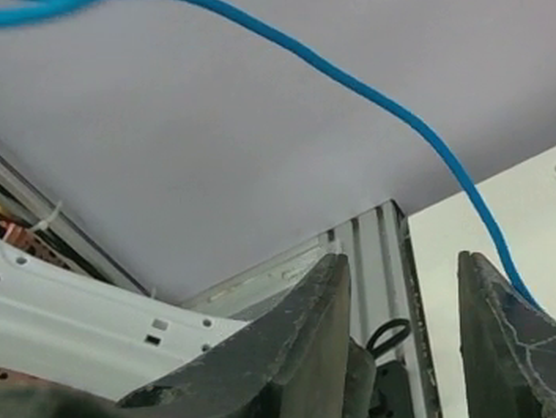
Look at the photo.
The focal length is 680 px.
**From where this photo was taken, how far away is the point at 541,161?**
about 61.6 cm

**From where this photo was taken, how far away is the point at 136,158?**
about 70.3 cm

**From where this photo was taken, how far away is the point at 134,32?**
about 62.3 cm

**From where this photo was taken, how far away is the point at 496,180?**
about 63.7 cm

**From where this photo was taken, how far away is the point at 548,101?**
about 63.9 cm

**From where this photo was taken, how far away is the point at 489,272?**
about 12.2 cm

